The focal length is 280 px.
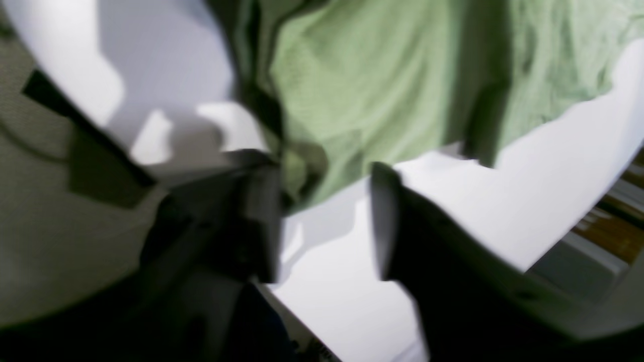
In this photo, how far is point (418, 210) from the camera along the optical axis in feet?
0.262

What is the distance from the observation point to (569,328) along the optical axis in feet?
0.140

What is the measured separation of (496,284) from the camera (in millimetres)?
55

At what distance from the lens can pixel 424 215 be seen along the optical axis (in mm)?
78
